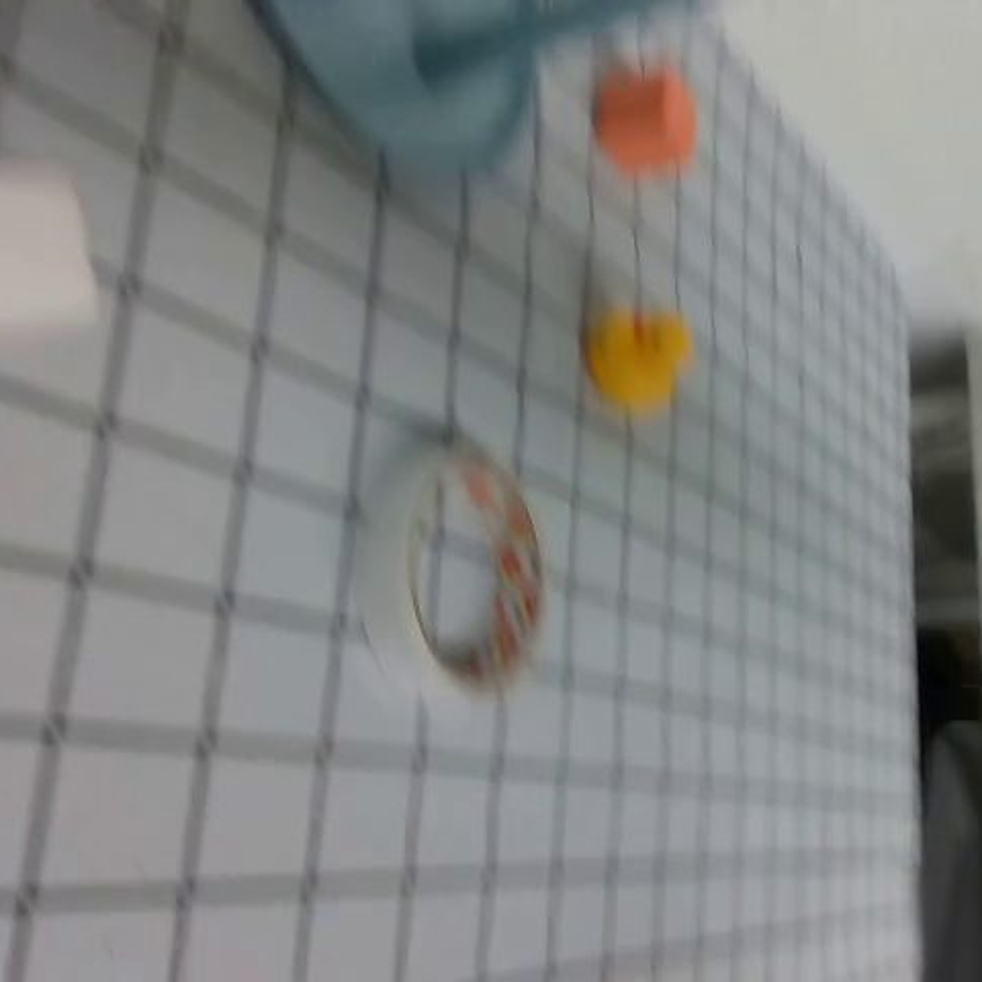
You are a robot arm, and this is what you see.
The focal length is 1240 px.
Q1. In terms of actual size, which is smaller: the yellow duck or the tape roll?
A1. The yellow duck.

Q2. The spot occupied by the yellow duck at (639, 352) is where the tape roll at (449, 674) needs to end up; what move in the camera's left/right, up/down and forward/back directions gets it there?
A2. Right by 66 mm, then up by 122 mm, then forward by 136 mm.

